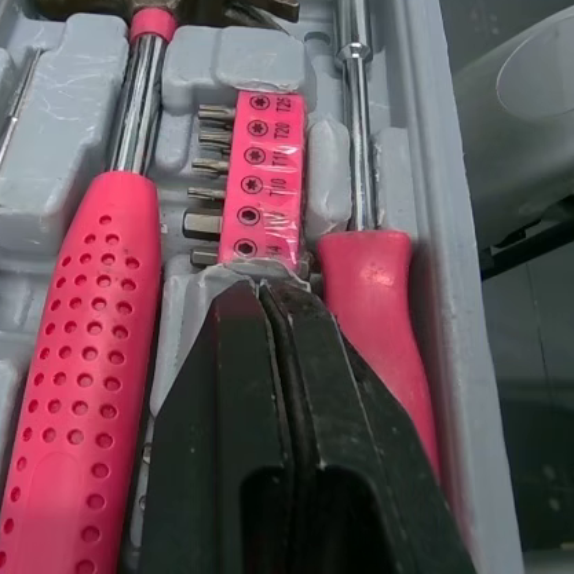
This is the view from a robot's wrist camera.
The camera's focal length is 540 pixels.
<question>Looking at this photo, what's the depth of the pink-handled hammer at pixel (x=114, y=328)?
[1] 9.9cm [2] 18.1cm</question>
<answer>[1] 9.9cm</answer>
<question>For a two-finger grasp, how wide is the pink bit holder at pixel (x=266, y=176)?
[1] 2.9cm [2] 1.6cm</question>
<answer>[2] 1.6cm</answer>
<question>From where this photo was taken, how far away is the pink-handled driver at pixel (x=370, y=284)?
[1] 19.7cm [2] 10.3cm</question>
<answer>[2] 10.3cm</answer>
